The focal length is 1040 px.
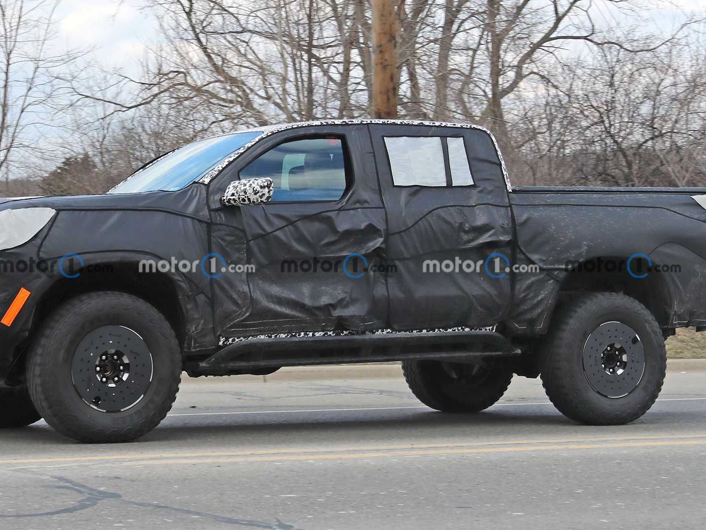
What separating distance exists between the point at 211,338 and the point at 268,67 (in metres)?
12.3

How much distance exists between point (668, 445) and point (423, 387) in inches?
101

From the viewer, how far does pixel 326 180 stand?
7.20 meters

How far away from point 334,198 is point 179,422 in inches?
92.4

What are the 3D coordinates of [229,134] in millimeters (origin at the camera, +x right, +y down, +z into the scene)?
(-892, -938, 7477)

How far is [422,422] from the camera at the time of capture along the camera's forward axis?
8283mm

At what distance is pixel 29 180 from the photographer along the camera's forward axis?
20455 mm

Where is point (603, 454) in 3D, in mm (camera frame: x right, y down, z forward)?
(1546, 1166, 6481)

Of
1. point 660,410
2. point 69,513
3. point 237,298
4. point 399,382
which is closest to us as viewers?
point 69,513

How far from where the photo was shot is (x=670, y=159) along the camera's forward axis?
776 inches

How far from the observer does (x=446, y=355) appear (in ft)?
24.1

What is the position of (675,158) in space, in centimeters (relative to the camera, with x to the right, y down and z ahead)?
(605, -199, 1974)

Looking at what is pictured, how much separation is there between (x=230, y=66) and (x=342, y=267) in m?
12.5

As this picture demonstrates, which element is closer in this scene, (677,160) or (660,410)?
(660,410)

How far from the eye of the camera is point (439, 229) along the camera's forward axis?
732cm

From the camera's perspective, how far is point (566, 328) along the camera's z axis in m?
7.63

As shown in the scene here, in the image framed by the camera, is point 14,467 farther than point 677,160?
No

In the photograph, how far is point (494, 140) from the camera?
773cm

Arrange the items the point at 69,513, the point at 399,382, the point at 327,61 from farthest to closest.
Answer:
the point at 327,61
the point at 399,382
the point at 69,513

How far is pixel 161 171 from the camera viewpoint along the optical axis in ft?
24.5

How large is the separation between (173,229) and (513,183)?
13.3 metres

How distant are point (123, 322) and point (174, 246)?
0.58 m

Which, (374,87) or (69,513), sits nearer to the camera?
(69,513)
